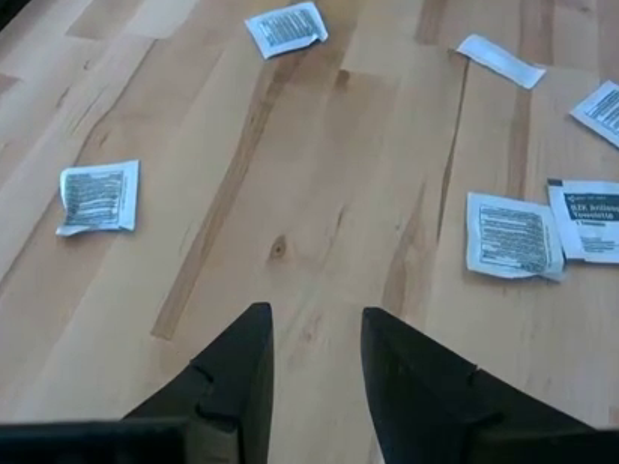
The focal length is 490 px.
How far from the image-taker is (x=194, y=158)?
0.31 m

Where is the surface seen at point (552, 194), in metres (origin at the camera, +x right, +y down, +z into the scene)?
(0.141, -0.022, 0.293)

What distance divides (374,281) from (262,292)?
0.197 feet

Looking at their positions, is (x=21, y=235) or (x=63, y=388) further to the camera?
(x=21, y=235)

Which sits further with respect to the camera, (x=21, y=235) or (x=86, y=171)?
(x=86, y=171)

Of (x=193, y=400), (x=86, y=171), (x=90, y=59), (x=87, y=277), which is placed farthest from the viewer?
(x=90, y=59)

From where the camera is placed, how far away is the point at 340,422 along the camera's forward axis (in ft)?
0.73

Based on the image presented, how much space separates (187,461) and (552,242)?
277mm

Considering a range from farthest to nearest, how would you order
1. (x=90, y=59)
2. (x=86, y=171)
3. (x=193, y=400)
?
(x=90, y=59) > (x=86, y=171) > (x=193, y=400)

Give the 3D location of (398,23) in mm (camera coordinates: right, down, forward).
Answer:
(68, -160, 381)

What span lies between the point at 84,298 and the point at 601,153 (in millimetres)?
317

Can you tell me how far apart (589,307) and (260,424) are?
231 mm

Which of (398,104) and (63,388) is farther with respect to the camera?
(398,104)

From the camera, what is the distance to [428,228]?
0.919ft

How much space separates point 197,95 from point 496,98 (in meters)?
0.20

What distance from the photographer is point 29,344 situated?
238 mm

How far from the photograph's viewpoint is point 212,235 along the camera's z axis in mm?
275

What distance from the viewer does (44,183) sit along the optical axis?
11.53 inches

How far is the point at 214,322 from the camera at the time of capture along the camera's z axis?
24.7cm

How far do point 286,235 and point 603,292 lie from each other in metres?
0.17

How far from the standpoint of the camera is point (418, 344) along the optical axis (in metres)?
0.09

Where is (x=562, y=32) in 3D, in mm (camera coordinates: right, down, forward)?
(188, -149, 376)

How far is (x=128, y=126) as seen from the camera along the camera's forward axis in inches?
12.57
